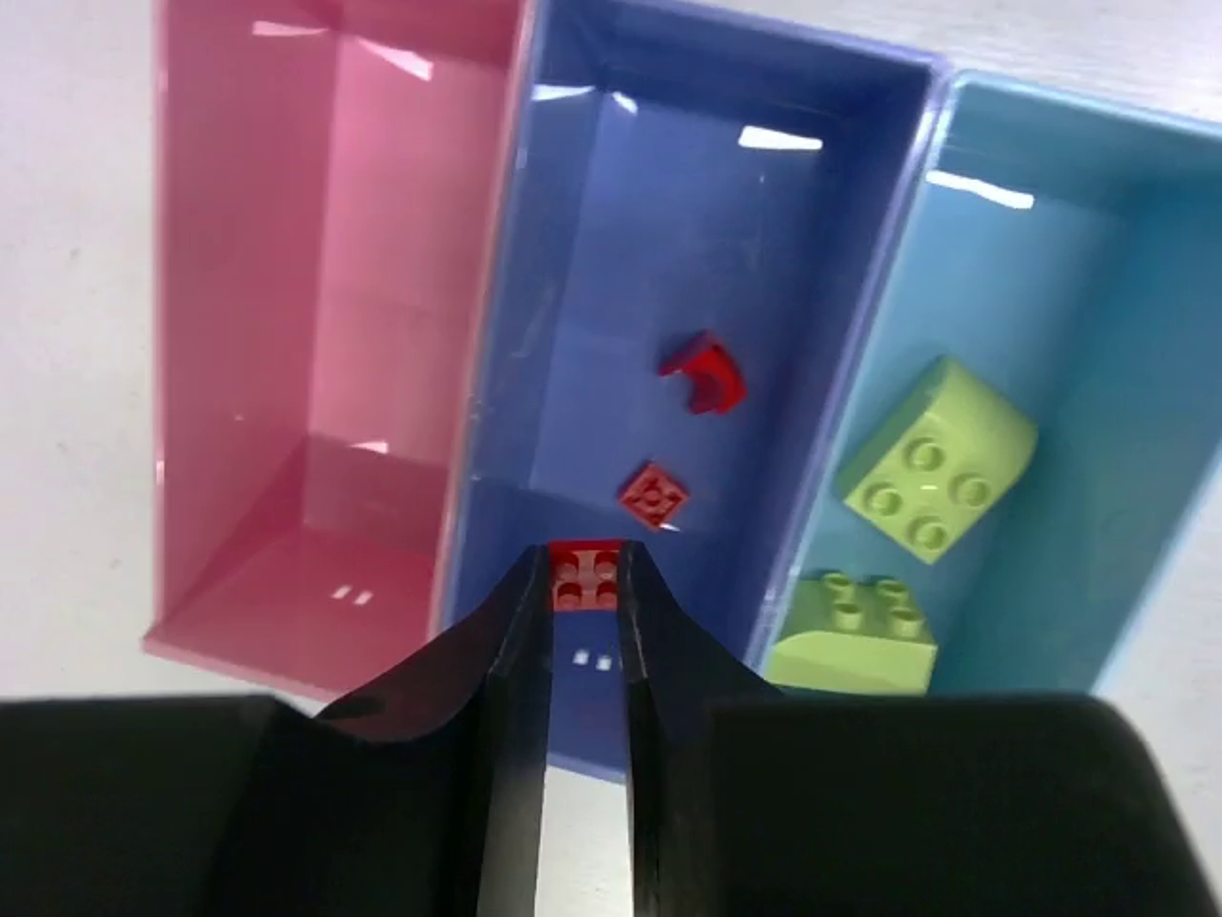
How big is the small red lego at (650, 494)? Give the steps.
True span ≈ 1.7 cm
Edge pixels: (633, 477), (671, 515)
Apparent span = √((671 - 633)² + (515 - 477)²) = 54 px
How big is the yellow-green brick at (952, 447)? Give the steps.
True span ≈ 4.8 cm
Edge pixels: (880, 529), (999, 394)
Apparent span = √((999 - 880)² + (529 - 394)²) = 180 px
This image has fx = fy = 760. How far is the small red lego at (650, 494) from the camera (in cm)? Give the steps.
Depth = focal length × true span / apparent span = 760 × 1.7 / 54 = 23.9 cm
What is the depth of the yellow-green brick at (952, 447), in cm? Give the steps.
Depth = focal length × true span / apparent span = 760 × 4.8 / 180 = 20.3 cm
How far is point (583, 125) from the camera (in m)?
0.19
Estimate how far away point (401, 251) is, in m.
0.22
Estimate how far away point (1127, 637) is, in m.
0.16
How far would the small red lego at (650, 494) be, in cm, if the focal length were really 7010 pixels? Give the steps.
Depth = focal length × true span / apparent span = 7010 × 1.7 / 54 = 220.7 cm
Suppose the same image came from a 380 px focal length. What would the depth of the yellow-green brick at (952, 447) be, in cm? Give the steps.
Depth = focal length × true span / apparent span = 380 × 4.8 / 180 = 10.1 cm
